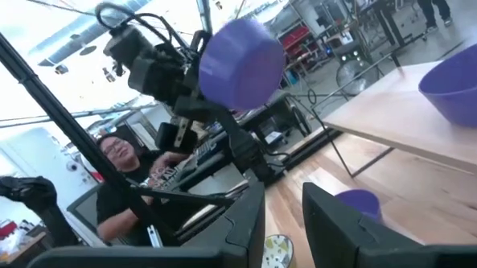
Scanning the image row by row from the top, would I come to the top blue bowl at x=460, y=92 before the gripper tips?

yes

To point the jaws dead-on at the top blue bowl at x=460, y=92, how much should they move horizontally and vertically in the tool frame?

right by 15.7cm and up by 2.2cm

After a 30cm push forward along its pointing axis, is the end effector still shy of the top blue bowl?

no

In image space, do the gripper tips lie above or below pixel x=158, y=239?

above

